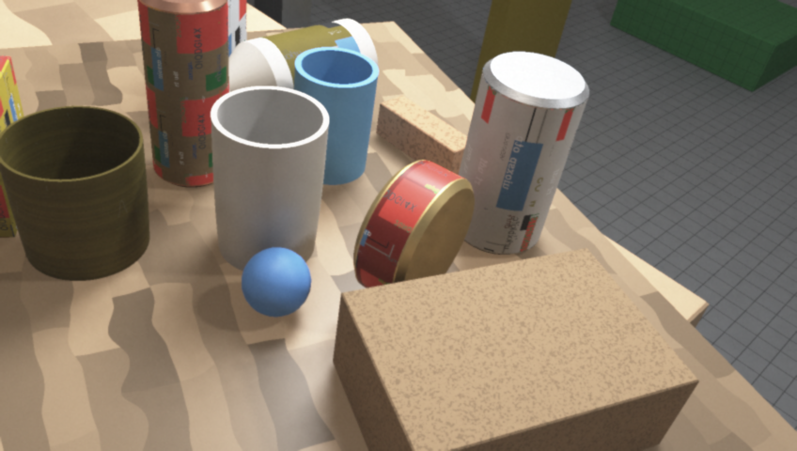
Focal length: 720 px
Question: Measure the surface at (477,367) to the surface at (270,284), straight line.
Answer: 12.6 cm

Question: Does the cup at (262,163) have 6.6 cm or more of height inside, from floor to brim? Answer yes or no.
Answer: yes

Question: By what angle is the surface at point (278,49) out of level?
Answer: 17 deg

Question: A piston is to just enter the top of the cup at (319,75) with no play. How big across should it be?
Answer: 5.0 cm

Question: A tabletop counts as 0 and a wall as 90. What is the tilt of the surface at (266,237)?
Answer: 88 deg

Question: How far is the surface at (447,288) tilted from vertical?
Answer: 90 deg

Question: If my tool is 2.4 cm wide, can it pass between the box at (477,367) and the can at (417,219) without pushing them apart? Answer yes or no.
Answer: no

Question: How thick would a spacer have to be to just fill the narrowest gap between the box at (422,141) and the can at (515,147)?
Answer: 2.3 cm

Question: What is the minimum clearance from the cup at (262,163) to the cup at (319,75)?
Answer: 4.2 cm

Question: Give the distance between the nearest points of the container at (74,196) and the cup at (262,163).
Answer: 3.8 cm

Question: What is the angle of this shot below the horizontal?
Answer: 39 deg

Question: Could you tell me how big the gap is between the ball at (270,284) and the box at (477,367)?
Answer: 3.3 cm

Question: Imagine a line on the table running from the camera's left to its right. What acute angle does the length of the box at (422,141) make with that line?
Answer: 46 deg

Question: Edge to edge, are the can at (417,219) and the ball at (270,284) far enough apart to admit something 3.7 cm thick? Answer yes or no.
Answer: no

